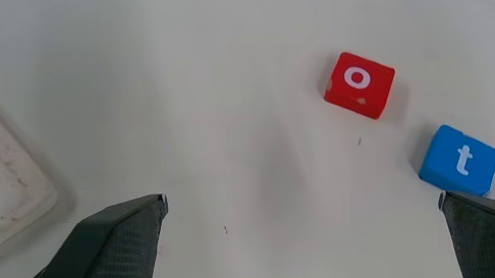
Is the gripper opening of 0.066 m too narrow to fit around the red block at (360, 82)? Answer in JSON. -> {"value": false}
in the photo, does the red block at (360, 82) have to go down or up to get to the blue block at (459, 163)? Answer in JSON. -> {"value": "down"}
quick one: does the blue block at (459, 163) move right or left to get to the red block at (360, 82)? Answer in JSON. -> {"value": "left"}
